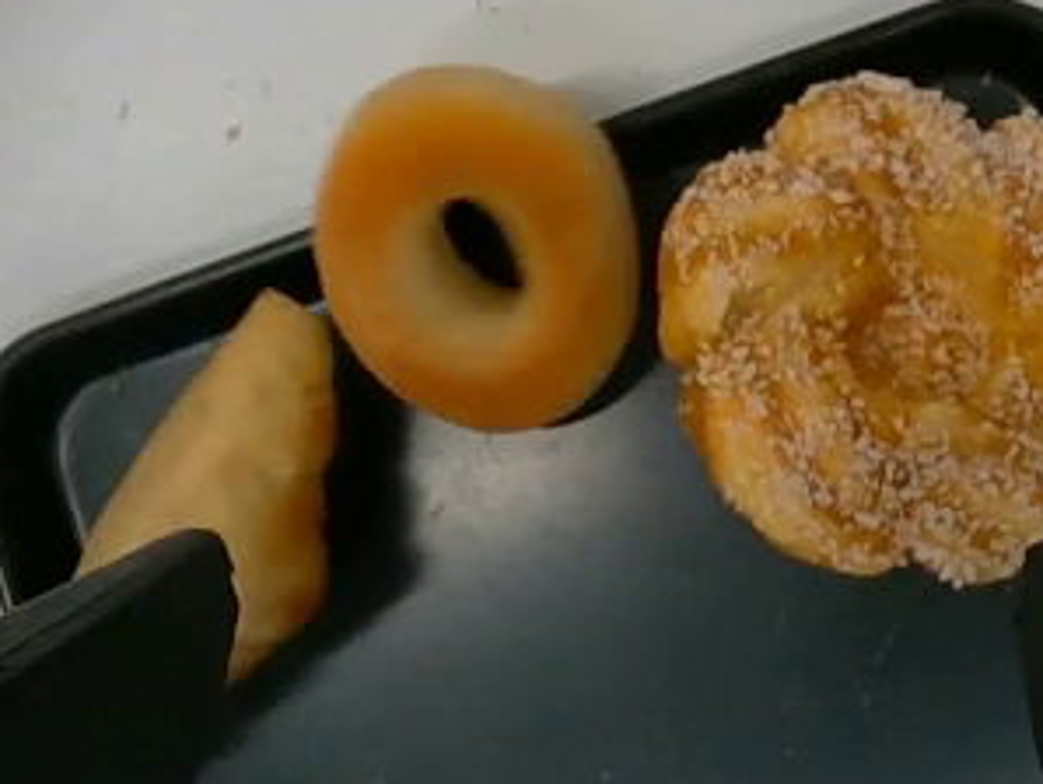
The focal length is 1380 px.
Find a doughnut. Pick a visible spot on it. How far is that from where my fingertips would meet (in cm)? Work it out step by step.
Where the fingertips would meet: pixel (617, 566), depth ≈ 14.9 cm
Doughnut: pixel (488, 355), depth ≈ 35.2 cm
Ahead = object depth - fingertip depth = 35.2 - 14.9 = 20.3 cm
Right of the fingertips ≈ -4.1 cm
Down from the fingertips ≈ -2.8 cm
Total distance = sqrt(ahead^2 + right^2 + down^2) = sqrt(20.3^2 + (-4.1)^2 + (-2.8)^2) = 20.9 cm
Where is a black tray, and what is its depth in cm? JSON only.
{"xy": [596, 775], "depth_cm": 39.2}
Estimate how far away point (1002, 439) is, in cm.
29.6
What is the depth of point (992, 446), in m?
0.296
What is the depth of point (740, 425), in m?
0.305
